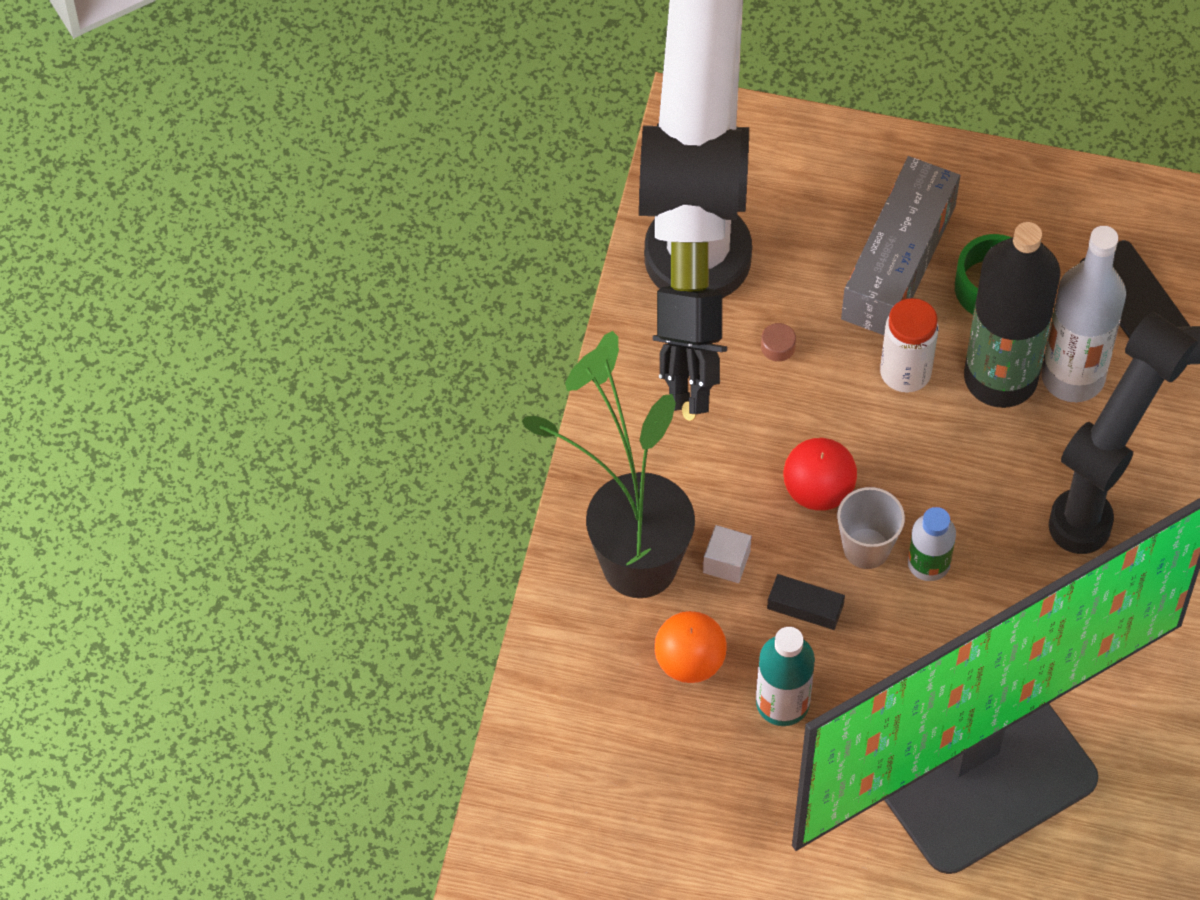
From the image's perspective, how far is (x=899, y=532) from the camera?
4026 mm

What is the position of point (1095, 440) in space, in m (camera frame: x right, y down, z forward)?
(0.544, -0.010, 3.943)

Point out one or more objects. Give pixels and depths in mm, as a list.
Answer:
- block [727, 554]: 4053 mm
- bottle [932, 545]: 4015 mm

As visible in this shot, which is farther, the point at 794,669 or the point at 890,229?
the point at 890,229

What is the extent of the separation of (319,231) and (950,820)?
1595 mm

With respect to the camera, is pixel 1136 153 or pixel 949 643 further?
pixel 1136 153

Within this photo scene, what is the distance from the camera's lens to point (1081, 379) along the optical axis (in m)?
4.149

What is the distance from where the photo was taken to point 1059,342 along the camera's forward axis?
161.61 inches

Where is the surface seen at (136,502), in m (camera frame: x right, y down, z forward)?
(-0.634, 0.072, 4.909)

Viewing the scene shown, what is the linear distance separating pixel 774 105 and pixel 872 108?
844 millimetres

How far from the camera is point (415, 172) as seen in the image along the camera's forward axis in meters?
5.168

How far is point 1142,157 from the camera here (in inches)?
203.81

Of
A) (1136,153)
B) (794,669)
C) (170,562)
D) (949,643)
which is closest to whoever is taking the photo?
(949,643)

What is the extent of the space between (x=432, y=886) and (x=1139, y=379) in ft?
4.141

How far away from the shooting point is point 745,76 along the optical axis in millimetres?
5247

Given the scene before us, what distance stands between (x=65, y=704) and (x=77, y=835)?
190 millimetres

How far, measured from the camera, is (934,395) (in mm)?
4201

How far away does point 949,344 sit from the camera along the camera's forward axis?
4234 mm
